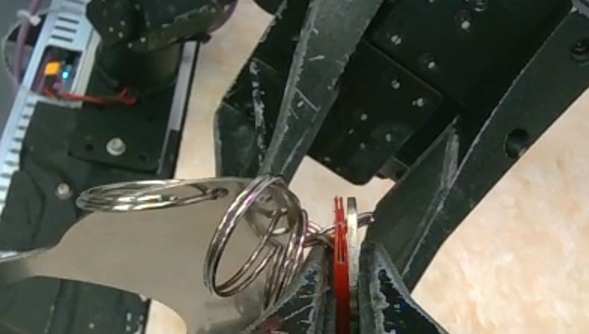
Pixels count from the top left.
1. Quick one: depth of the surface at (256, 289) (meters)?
0.157 meters
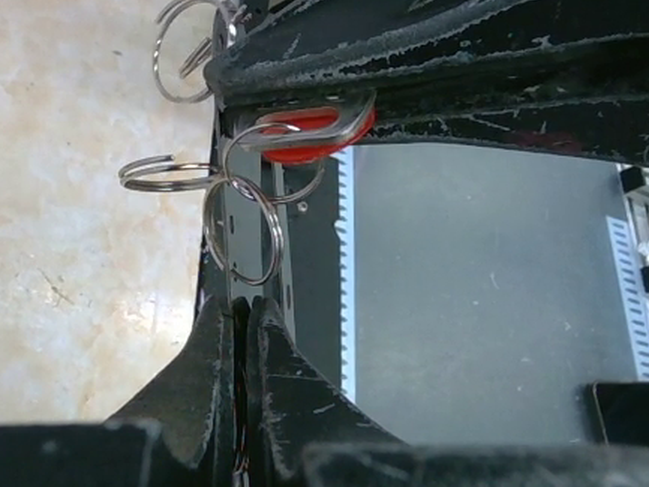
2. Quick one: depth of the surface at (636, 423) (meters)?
0.638 meters
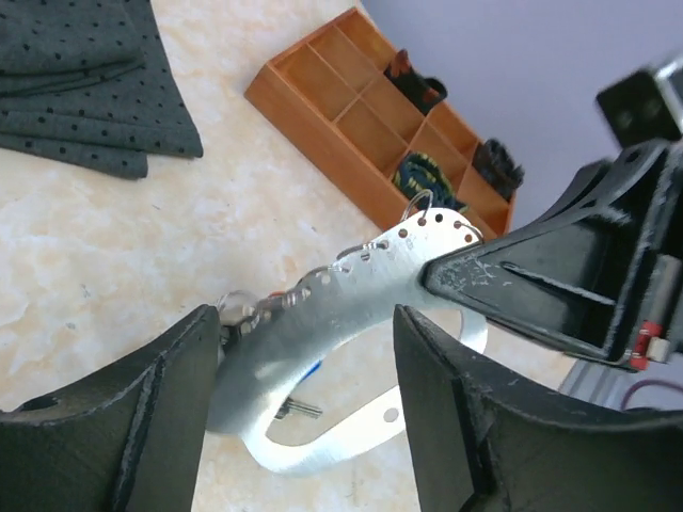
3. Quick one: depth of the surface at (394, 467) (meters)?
0.390 meters
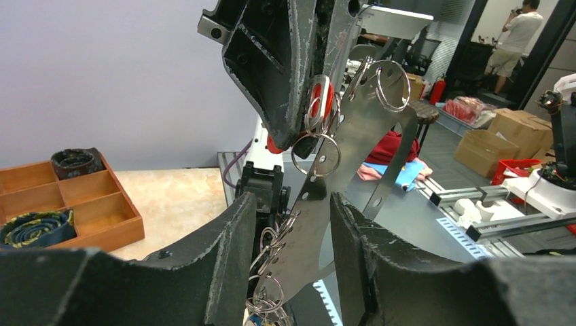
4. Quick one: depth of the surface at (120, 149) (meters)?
0.704 meters
